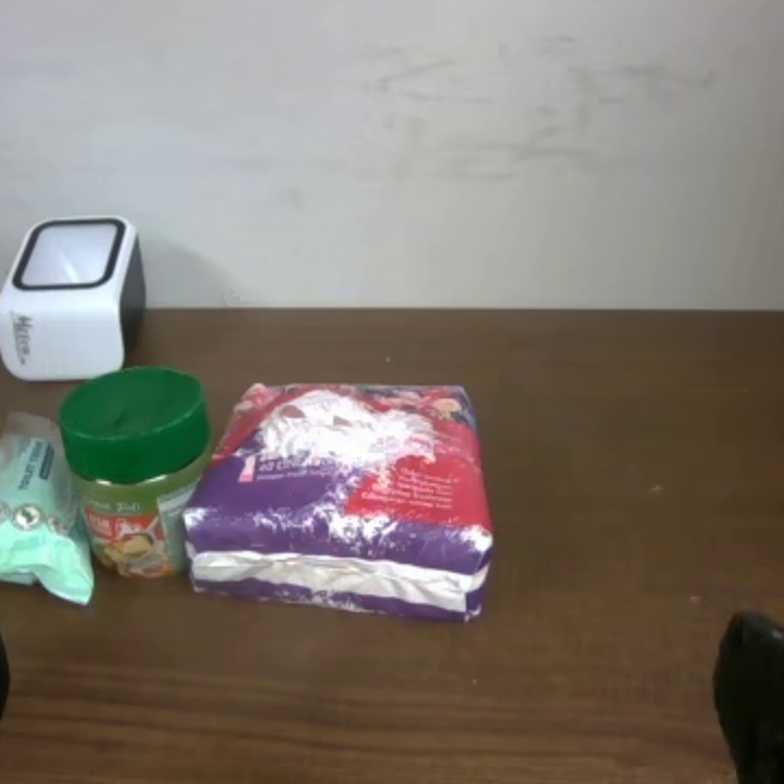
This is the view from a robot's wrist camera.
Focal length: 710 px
Q: How wide do my fingers need to spread to hold the green lid?
[A] 3.3 centimetres
[B] 6.1 centimetres
A: B
Q: i need the depth for the green lid
[A] 18.7 centimetres
[B] 6.9 centimetres
[C] 11.4 centimetres
[D] 30.8 centimetres
A: D
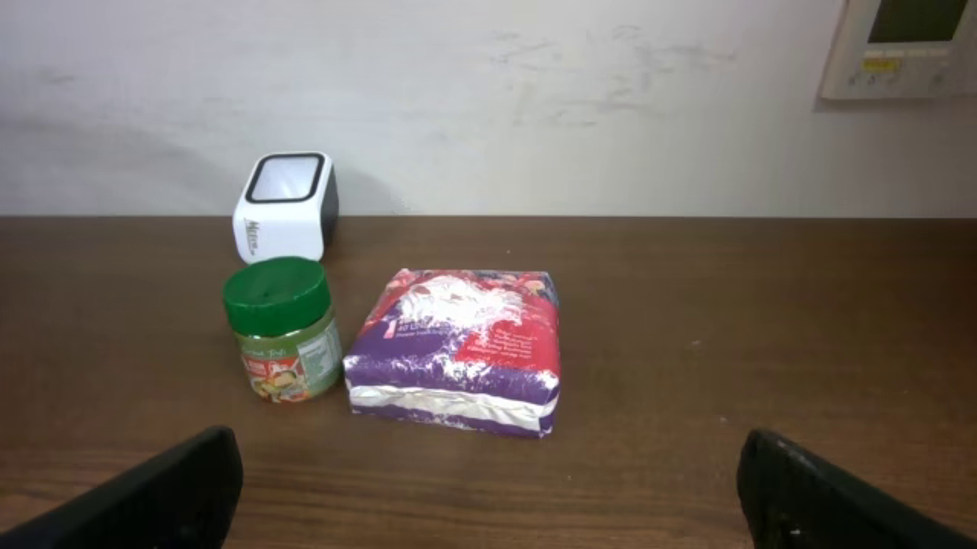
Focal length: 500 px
Q: i need the depth for the green lid
[A] 68.5 centimetres
[B] 31.1 centimetres
A: B
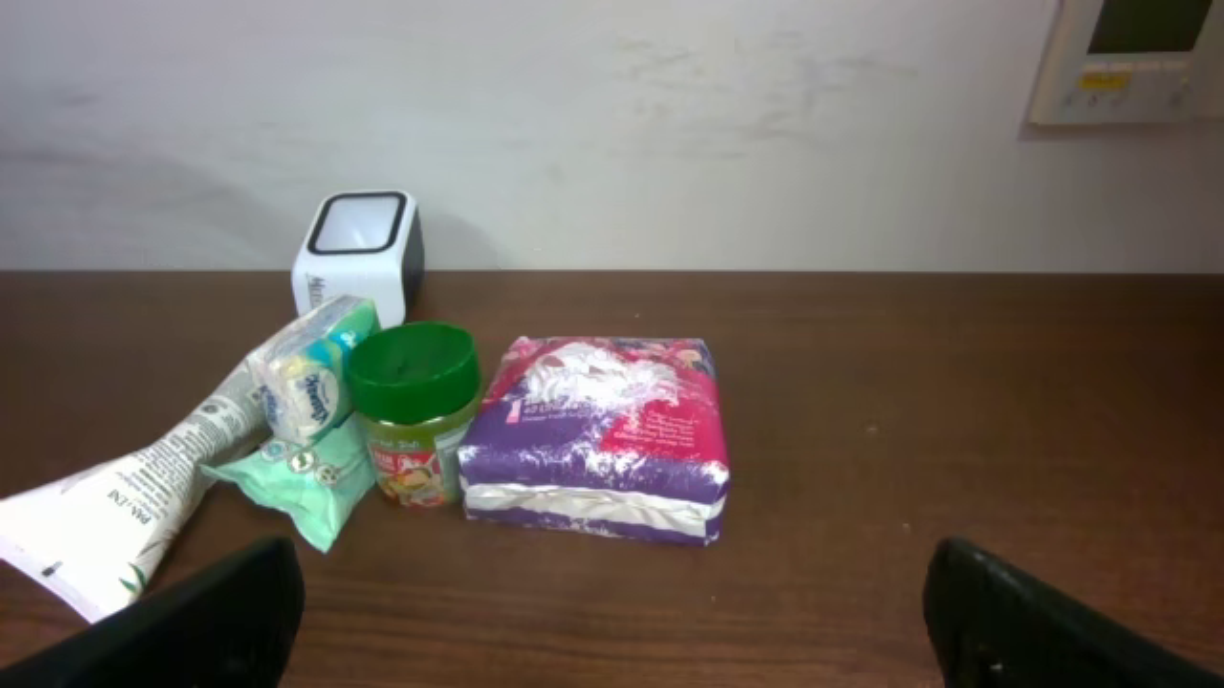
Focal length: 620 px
Q: i need the depth for the tube
[A] 64.4 centimetres
[B] 27.7 centimetres
[C] 18.2 centimetres
[D] 42.3 centimetres
A: B
